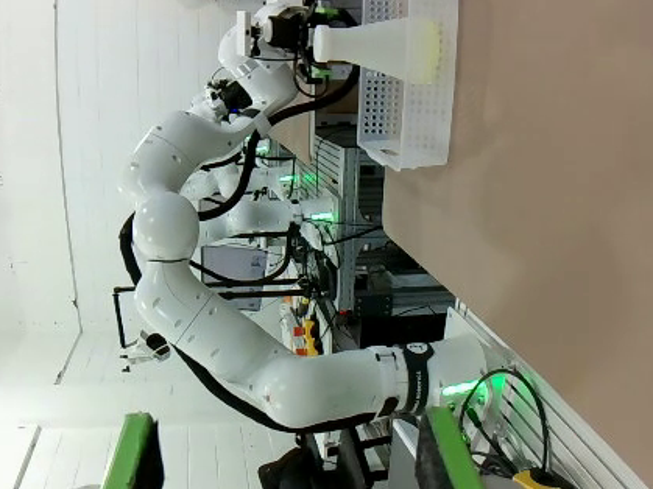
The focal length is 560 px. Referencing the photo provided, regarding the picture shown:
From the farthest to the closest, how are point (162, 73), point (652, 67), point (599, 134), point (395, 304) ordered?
point (162, 73) > point (395, 304) > point (599, 134) > point (652, 67)

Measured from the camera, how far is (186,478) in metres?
3.23

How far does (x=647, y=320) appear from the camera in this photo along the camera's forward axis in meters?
0.41

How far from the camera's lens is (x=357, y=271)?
2.19 metres

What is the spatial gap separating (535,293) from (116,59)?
470.6 centimetres

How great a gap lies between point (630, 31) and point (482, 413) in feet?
2.23

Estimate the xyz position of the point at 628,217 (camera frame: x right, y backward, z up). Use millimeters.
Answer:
(256, -429, 26)

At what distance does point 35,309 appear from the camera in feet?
16.20

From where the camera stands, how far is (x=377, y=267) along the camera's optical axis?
2291 mm

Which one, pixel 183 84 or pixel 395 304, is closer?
pixel 395 304

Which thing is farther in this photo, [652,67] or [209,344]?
[209,344]

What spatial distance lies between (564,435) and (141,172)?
0.77 metres

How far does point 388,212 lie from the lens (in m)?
1.04

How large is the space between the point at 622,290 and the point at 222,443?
3551 mm

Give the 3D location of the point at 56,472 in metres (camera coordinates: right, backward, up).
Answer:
(-1.728, -3.136, -1.475)

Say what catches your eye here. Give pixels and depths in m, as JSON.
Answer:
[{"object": "basket", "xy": [415, 55], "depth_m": 0.721}]

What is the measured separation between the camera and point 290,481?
273.9 cm

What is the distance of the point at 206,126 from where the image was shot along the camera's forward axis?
945mm
